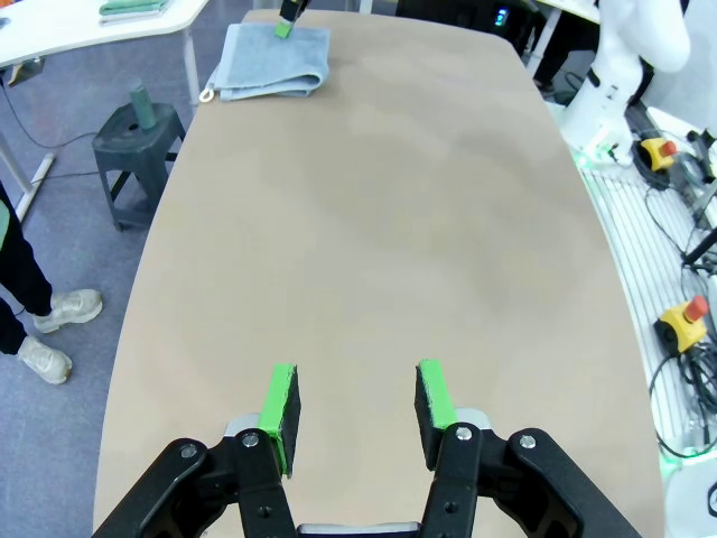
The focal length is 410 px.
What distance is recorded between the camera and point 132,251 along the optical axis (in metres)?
1.41

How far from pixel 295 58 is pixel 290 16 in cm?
7.4

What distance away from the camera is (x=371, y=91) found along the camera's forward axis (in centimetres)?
60.6

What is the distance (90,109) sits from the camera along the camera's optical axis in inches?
71.83

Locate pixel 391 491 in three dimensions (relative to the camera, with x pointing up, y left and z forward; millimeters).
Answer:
(-187, -31, 321)

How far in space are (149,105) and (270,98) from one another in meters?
0.84

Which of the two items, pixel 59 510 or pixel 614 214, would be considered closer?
pixel 614 214

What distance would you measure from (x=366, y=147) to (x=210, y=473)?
1.638 ft

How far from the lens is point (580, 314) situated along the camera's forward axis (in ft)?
1.43

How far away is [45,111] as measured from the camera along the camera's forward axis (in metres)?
1.80

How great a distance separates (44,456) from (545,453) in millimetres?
1515

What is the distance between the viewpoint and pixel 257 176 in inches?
19.14

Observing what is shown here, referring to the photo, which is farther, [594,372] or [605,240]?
[605,240]

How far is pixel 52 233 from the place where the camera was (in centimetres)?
140.6

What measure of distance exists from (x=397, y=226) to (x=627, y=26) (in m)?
0.64

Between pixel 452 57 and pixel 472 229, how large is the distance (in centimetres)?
43.6

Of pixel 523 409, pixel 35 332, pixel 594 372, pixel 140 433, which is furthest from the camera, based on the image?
pixel 35 332

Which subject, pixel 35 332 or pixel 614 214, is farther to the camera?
pixel 35 332

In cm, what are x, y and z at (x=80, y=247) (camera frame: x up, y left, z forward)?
(12.3, 112.6, 139.1)

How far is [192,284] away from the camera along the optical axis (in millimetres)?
402

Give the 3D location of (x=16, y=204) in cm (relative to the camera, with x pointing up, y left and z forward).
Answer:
(35.2, 164.5, 144.9)

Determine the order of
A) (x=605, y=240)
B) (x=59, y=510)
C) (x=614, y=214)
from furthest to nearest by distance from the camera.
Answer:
(x=59, y=510) > (x=614, y=214) > (x=605, y=240)

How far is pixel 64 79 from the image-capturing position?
6.500 feet
